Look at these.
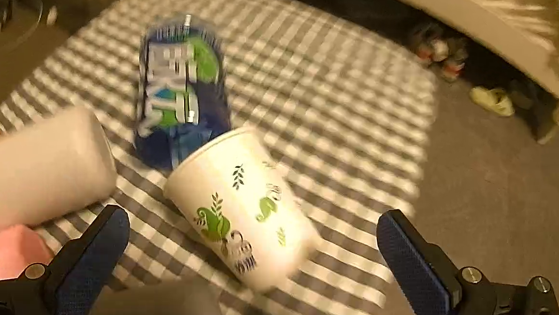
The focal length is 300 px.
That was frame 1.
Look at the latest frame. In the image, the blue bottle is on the left.
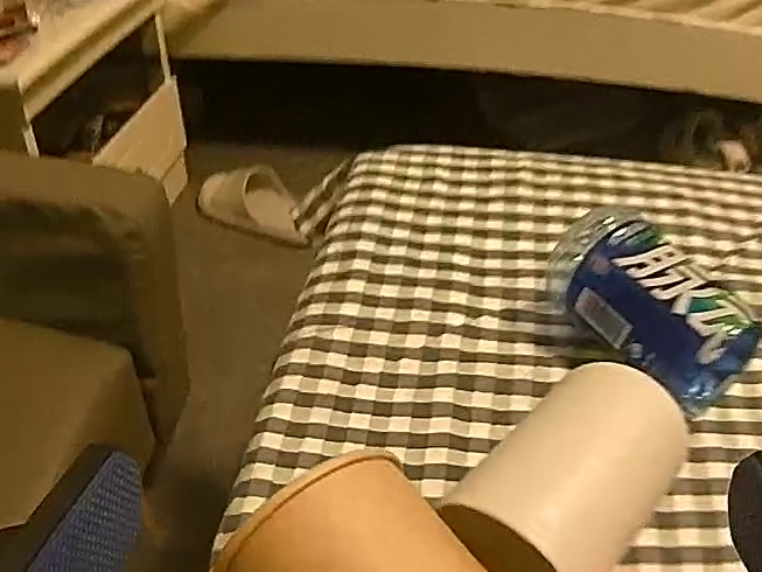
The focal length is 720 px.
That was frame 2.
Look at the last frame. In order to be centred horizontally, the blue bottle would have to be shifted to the left.
